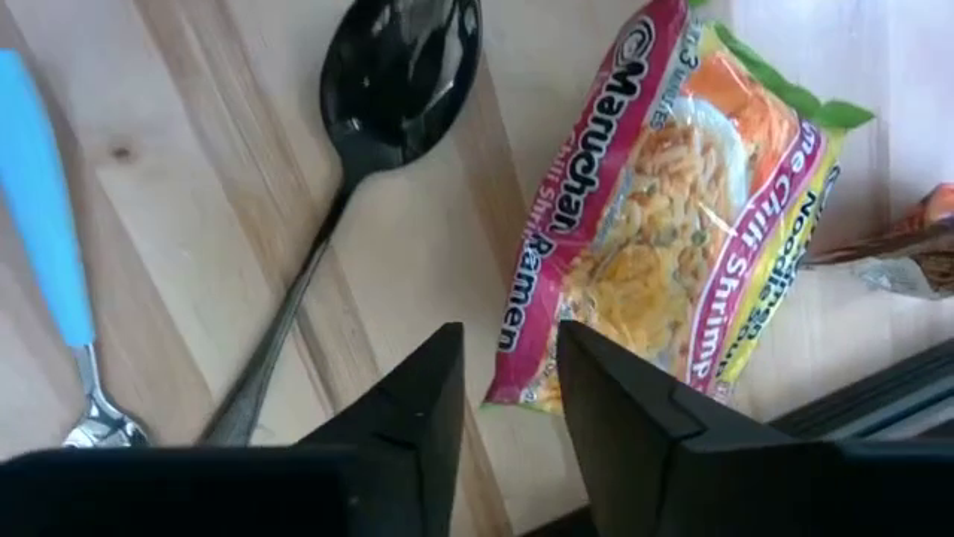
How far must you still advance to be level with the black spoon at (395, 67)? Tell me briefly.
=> Looks like 7.3 centimetres.
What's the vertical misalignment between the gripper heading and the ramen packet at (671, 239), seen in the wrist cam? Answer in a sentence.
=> I'd say 1.3 centimetres up.
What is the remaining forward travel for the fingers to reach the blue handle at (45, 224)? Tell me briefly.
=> Still 4.2 centimetres.
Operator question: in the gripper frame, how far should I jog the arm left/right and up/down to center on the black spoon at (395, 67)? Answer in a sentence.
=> Aligning the claw with the black spoon at (395, 67) in gripper coordinates takes 3.6 centimetres to the left and 6.0 centimetres up.
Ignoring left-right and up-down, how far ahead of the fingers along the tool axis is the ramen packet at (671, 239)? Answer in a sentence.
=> I'd say 4.0 centimetres.
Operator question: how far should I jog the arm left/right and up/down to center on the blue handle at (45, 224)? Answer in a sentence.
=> Slide 13.8 centimetres to the left and 1.7 centimetres up.
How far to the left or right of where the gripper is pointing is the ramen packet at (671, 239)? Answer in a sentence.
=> I'd say 4.7 centimetres to the right.
